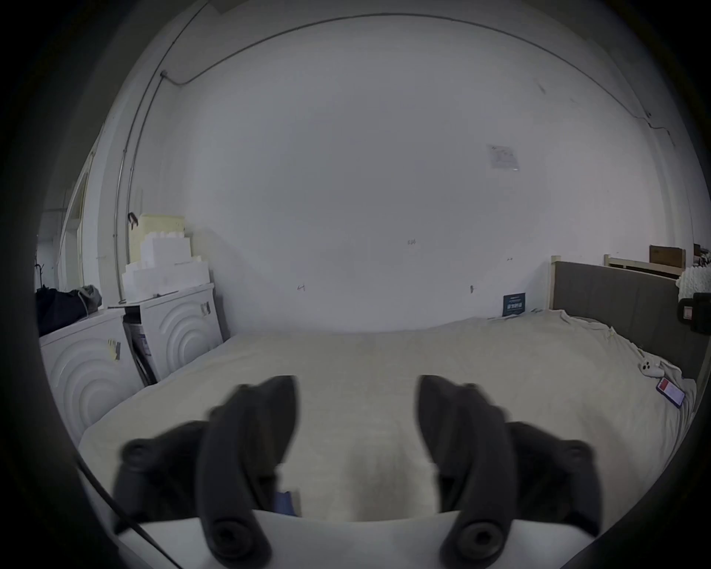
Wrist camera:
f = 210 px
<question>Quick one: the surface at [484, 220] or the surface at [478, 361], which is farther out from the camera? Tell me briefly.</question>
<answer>The surface at [484, 220] is the farther one.</answer>
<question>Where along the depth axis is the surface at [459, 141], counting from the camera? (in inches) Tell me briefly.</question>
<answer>The camera is 37.8 inches from the surface at [459, 141].</answer>
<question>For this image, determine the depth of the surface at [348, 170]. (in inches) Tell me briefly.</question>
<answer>I'd say 42.2 inches.</answer>
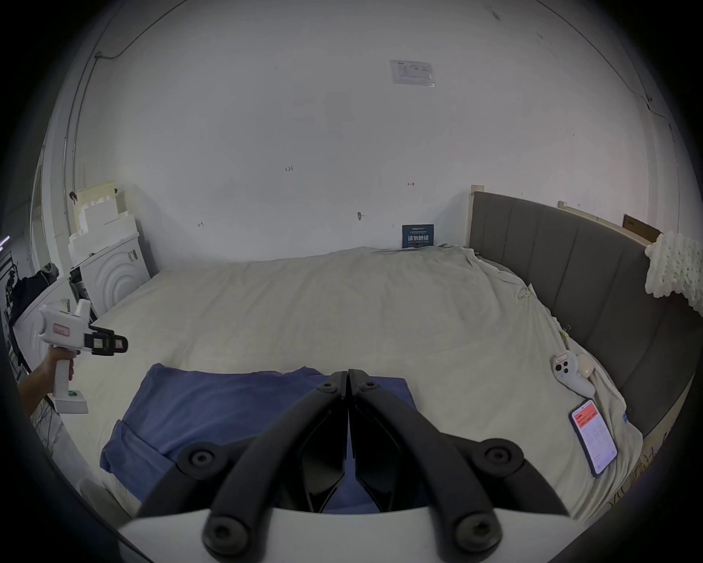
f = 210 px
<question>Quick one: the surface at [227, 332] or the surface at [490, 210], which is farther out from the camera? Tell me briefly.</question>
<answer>The surface at [490, 210] is the farther one.</answer>
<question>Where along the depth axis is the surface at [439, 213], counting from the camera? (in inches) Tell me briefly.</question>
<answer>The camera is 40.3 inches from the surface at [439, 213].</answer>
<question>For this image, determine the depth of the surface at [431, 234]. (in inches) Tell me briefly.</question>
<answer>I'd say 42.3 inches.</answer>
